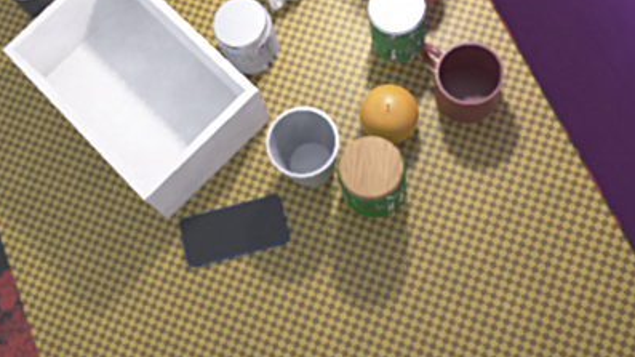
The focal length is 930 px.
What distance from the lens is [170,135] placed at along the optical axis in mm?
1304

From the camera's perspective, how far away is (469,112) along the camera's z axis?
4.010 feet

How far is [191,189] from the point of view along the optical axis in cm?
126.4

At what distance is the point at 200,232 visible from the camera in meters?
1.26

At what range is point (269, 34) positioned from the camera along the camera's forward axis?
1.24 m

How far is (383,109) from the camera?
3.969 ft

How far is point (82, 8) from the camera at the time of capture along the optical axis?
1288 mm

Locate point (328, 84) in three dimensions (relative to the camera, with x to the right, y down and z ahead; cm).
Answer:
(1.5, -13.3, 130.2)

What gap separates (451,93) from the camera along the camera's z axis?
1277mm

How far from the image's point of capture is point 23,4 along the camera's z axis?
4.208ft

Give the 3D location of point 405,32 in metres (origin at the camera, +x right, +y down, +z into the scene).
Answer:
(0.111, -0.187, 1.196)
